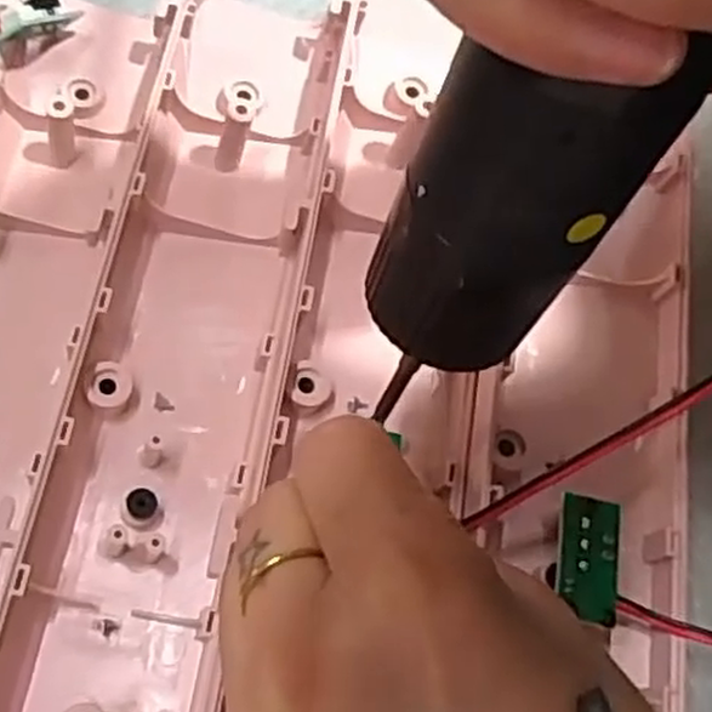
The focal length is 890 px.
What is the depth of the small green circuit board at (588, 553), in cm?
20.5
